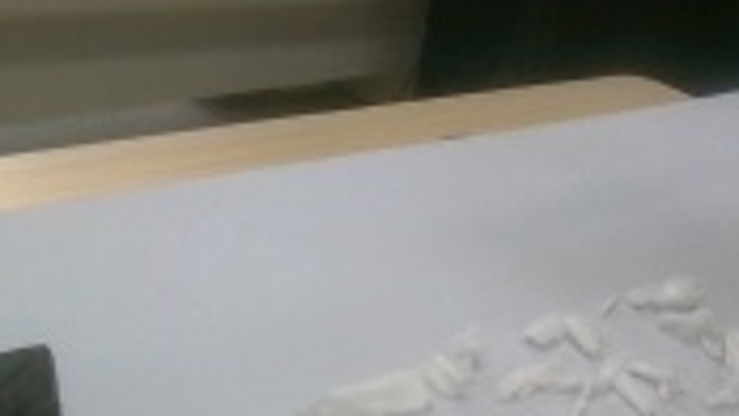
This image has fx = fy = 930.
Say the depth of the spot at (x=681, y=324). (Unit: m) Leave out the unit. 0.374
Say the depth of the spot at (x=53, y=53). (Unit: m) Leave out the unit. 1.537
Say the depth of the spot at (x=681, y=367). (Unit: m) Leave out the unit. 0.347
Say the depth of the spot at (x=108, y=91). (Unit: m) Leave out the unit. 1.615
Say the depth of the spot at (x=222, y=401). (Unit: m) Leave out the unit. 0.301
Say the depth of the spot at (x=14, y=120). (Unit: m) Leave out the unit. 1.550
